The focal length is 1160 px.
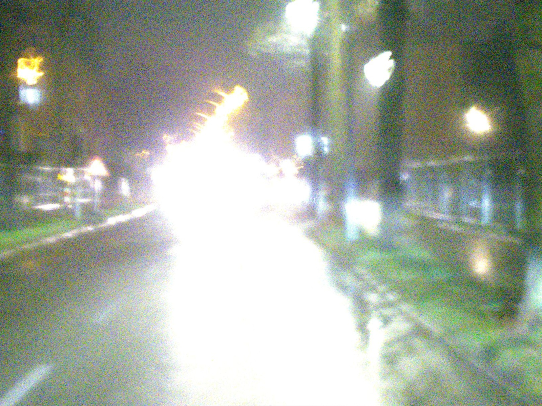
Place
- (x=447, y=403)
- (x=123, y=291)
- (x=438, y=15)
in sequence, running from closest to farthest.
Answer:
(x=447, y=403) < (x=123, y=291) < (x=438, y=15)

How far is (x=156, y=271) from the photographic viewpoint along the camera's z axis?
19205 mm

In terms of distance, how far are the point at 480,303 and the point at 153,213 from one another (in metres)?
31.7

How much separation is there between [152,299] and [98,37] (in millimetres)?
21097

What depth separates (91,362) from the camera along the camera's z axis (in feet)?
32.4

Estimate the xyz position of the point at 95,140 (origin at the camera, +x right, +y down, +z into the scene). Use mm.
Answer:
(-6688, -2389, 44259)

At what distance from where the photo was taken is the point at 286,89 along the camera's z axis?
50.8 m

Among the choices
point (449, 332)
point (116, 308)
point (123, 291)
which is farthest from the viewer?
point (123, 291)

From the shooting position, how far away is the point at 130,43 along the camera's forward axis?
34094mm

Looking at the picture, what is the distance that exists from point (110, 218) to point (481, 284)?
96.6 feet

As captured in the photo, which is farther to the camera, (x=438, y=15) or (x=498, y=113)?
(x=438, y=15)

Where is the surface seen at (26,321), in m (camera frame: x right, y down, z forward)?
(-2.64, 1.28, 12.51)

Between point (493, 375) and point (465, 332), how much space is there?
2.03 m

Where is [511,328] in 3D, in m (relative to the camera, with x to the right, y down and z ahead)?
(2.12, 1.10, 10.24)

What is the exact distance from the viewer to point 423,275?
17.5 metres

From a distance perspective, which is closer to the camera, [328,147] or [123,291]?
[123,291]

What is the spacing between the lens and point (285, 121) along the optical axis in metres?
51.0

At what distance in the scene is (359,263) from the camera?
69.1ft

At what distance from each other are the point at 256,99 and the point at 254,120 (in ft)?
2.94

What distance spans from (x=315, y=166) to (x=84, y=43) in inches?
695

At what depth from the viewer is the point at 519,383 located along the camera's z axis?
8587 mm

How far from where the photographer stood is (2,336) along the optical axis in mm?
11477

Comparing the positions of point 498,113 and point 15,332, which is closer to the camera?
point 498,113
